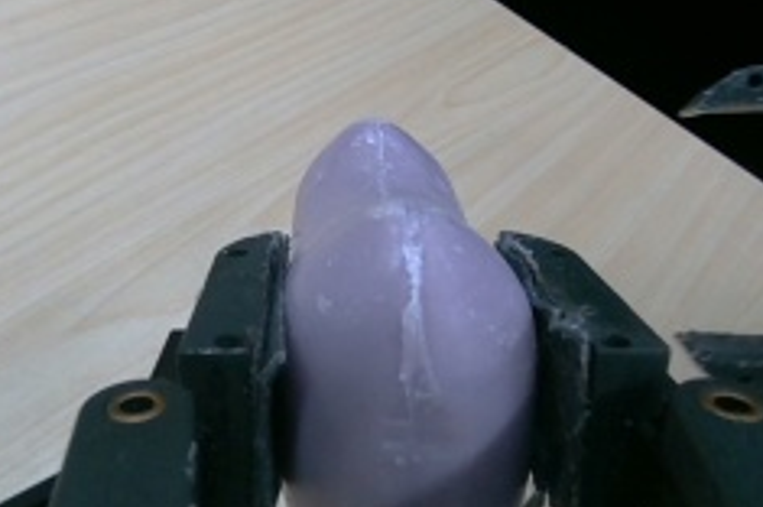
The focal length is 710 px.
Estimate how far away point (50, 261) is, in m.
0.26
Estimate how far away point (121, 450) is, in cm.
6.3
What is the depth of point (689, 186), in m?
0.42
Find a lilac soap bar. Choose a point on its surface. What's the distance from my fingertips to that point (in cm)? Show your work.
Where the fingertips would meet: pixel (394, 287), depth ≈ 11.4 cm
Lilac soap bar: pixel (407, 310), depth ≈ 7.3 cm
Ahead = object depth - fingertip depth = 7.3 - 11.4 = -4.1 cm
Right of the fingertips ≈ -0.2 cm
Down from the fingertips ≈ 0.0 cm
Distance = √(ahead² + right² + down²) = √((-4.1)² + (-0.2)² + 0.0²) = 4.1 cm
